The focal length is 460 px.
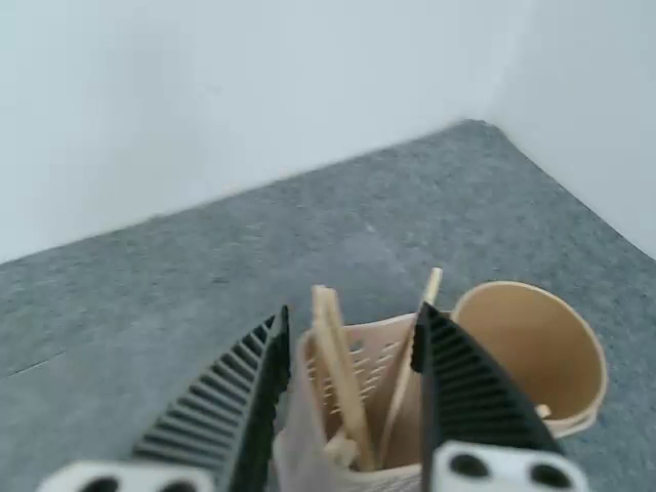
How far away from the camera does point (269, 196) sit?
0.540 metres

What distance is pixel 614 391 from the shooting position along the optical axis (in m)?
0.437

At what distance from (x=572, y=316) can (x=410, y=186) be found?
0.359 m

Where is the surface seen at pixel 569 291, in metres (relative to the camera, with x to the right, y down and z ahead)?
(0.270, 0.048, 0.515)

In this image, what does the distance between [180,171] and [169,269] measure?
10.1cm

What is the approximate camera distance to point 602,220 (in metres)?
0.613

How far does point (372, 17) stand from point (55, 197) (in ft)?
1.137

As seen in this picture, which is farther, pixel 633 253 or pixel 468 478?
pixel 633 253

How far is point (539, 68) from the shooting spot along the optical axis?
0.628 m

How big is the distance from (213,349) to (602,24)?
0.568m

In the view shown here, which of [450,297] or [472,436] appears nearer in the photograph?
[472,436]

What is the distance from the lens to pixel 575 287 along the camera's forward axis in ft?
1.710

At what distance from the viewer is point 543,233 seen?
1.877 ft

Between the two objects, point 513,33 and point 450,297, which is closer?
point 450,297

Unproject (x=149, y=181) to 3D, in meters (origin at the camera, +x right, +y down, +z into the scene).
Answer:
(-0.175, -0.065, 0.459)

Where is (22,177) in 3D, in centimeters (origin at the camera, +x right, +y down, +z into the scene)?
(-25.4, -5.9, 38.8)

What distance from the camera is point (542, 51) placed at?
0.616m

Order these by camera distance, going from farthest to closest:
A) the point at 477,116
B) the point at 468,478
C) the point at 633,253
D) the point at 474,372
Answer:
the point at 477,116 → the point at 633,253 → the point at 474,372 → the point at 468,478

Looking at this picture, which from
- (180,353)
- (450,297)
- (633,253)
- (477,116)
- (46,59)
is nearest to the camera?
(46,59)

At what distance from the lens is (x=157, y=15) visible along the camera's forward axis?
0.354 meters

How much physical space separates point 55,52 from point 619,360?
56.5 centimetres

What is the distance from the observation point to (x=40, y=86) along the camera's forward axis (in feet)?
1.133

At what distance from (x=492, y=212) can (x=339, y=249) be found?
0.709 feet
